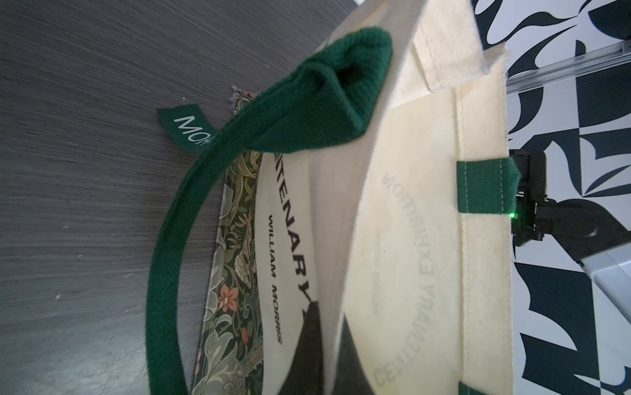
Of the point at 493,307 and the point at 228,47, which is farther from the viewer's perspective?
the point at 228,47

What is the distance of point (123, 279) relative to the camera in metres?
0.182

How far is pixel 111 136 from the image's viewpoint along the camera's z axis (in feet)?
0.592

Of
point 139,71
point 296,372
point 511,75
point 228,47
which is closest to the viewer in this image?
point 296,372

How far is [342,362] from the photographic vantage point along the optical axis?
0.062 metres

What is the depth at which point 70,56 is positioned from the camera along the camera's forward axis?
0.547 feet

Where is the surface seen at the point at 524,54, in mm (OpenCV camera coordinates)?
(529, -333, 567)

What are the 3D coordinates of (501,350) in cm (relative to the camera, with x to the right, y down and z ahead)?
(14.4, 11.6, 17.4)

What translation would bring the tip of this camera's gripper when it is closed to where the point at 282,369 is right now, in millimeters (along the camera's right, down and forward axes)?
(-20, 42, 28)

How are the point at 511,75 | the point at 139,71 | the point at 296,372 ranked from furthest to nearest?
the point at 511,75 > the point at 139,71 > the point at 296,372

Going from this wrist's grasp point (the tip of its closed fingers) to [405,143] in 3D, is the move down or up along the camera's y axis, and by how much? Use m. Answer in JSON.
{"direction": "up", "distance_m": 0.091}

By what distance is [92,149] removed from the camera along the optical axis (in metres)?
0.173

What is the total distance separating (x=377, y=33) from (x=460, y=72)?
0.103 metres

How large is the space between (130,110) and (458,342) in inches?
13.33

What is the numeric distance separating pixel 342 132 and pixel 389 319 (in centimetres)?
20.2

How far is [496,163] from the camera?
0.165 m

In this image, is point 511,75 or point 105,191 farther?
point 511,75

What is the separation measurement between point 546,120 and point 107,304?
907 millimetres

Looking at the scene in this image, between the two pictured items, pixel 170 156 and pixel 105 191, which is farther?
pixel 170 156

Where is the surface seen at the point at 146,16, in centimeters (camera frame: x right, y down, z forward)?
(-15.6, -14.9, 19.9)

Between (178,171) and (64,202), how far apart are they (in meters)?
0.077

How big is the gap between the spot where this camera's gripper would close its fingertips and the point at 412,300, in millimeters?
149

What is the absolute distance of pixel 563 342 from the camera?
20.10 inches

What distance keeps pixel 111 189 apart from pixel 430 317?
29.2cm

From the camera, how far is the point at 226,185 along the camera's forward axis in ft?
0.777

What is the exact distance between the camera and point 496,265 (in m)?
0.177

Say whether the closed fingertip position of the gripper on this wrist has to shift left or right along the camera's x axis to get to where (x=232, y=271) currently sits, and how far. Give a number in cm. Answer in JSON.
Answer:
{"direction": "left", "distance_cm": 9.3}
